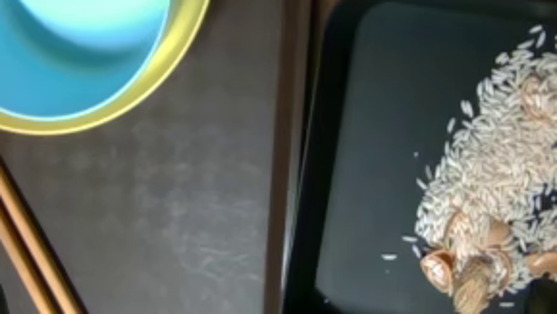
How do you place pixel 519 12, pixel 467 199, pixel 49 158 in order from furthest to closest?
pixel 49 158, pixel 467 199, pixel 519 12

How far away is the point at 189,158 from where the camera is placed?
0.305 meters

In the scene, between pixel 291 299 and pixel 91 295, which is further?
pixel 91 295

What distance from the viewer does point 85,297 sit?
338 mm

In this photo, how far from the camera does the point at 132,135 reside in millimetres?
308

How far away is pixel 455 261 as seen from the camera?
0.949ft

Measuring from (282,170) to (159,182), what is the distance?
63 mm

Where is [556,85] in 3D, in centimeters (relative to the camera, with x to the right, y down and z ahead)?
(11.5, -3.0, 26.2)

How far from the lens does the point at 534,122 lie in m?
0.267

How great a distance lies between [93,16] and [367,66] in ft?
0.432

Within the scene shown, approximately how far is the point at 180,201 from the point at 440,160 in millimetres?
126

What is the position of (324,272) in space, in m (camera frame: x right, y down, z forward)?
(0.022, 0.055, 0.307)

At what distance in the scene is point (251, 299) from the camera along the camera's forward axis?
319 mm

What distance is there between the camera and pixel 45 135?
0.319 m

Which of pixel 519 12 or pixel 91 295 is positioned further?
pixel 91 295

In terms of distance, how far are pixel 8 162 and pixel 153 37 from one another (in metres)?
0.111

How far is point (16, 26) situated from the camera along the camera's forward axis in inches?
11.60

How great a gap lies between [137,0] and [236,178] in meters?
0.096

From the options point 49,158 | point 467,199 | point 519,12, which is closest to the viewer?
point 519,12

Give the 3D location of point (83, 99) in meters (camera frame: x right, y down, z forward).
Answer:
(-0.087, -0.026, 0.276)

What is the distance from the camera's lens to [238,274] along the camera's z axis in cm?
31.7

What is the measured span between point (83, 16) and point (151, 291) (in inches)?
5.68

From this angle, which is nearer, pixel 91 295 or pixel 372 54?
pixel 372 54
